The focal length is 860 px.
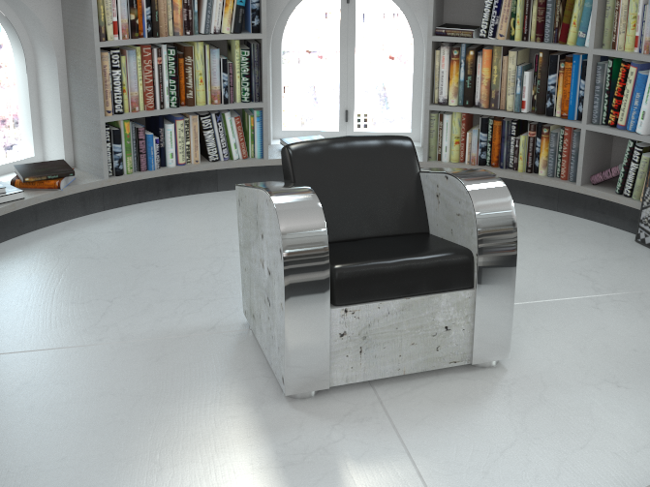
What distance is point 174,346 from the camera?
3.20m

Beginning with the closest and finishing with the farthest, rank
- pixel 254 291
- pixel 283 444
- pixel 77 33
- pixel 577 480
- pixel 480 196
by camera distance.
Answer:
1. pixel 577 480
2. pixel 283 444
3. pixel 480 196
4. pixel 254 291
5. pixel 77 33

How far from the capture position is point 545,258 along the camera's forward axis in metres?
4.02

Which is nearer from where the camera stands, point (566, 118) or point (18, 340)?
point (18, 340)

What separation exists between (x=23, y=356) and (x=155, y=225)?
4.65 feet

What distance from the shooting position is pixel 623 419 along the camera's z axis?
274cm

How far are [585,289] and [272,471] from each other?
5.91 feet

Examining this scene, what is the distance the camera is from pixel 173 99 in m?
4.71

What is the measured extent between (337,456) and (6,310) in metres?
1.64

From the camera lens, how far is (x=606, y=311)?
3.49 m

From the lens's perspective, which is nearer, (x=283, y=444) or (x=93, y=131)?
(x=283, y=444)

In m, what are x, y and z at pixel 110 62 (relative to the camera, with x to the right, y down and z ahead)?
(-1.12, -0.95, 4.48)

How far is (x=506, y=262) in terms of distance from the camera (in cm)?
290

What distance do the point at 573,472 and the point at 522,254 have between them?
171 cm

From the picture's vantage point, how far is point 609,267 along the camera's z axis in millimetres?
3920

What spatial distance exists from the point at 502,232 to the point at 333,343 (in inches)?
26.4

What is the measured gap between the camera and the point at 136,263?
3.95 m

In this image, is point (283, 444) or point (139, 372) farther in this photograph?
point (139, 372)

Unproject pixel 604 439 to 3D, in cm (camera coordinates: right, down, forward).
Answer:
(85, 59, 264)

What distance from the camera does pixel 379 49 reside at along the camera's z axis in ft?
99.1

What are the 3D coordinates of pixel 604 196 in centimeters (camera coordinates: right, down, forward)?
(146, -25, 443)

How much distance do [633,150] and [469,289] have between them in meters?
1.83

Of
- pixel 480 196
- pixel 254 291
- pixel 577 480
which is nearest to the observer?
pixel 577 480
